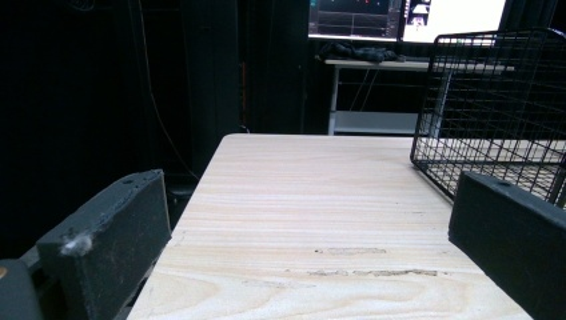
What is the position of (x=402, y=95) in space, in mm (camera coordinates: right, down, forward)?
(855, -466, 2070)

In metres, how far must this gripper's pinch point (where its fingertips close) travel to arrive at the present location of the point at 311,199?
0.196

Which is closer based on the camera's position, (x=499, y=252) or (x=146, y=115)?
(x=499, y=252)

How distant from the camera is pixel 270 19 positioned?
5.014 feet

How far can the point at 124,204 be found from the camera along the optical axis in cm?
6.4

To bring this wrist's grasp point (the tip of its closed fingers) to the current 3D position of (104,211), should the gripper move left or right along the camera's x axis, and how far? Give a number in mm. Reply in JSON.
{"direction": "left", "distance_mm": 47}

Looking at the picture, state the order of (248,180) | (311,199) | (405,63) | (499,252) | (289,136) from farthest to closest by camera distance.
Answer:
(405,63), (289,136), (248,180), (311,199), (499,252)

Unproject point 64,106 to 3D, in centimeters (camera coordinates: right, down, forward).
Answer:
(-72.9, -18.1, 95.9)

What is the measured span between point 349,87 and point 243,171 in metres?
1.831

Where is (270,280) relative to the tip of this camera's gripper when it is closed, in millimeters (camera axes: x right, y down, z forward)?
(-18, 75, 85)

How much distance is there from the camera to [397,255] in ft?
0.744

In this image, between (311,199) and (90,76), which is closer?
(311,199)

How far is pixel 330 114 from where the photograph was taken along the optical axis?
1999mm

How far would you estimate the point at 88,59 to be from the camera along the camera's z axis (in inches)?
41.52

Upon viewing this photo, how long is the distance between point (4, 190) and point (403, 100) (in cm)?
214.5

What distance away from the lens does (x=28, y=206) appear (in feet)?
2.776

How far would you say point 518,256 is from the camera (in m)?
0.064

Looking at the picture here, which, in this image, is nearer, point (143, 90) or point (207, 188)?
point (207, 188)

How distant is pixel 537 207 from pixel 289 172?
0.307m

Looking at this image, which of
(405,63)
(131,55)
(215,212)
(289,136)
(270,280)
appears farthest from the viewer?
(405,63)

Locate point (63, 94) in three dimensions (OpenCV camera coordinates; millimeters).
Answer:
(-725, -219, 948)

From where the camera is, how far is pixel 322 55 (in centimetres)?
155.4

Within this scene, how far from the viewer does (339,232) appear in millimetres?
253

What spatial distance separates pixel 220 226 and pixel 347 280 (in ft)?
0.383

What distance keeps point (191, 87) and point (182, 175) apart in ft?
1.645

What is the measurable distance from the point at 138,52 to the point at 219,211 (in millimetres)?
1195

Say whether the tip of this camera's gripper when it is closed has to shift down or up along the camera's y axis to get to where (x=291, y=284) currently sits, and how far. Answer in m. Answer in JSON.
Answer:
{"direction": "down", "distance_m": 0.077}
